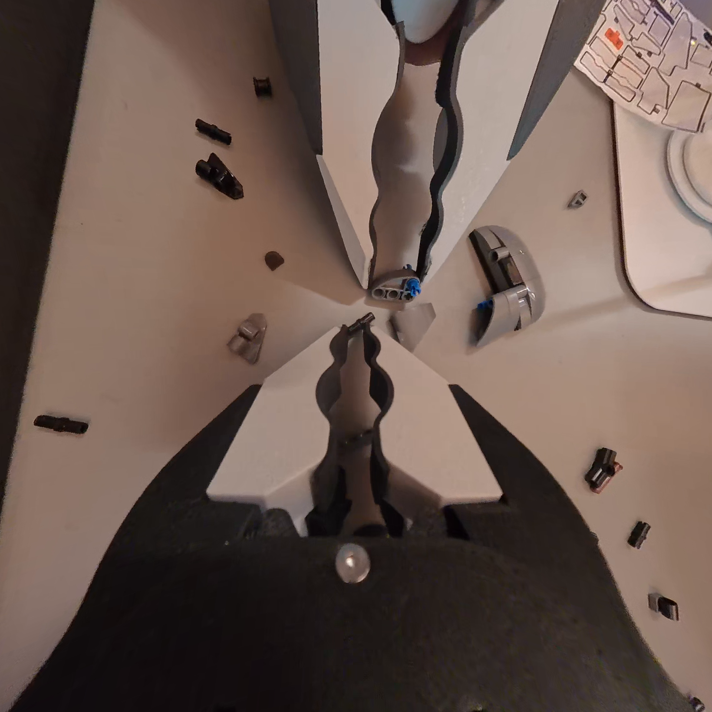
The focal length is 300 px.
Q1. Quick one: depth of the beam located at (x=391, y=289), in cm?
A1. ~15.4 centimetres

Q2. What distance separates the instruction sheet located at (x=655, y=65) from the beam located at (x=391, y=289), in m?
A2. ~0.299 metres

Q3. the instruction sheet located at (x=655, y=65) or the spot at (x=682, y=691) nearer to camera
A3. The spot at (x=682, y=691)

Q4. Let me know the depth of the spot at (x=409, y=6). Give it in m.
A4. ~0.100 metres

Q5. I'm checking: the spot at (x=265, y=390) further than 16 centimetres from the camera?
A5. No

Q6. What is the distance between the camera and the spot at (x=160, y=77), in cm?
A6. ~15.0 centimetres

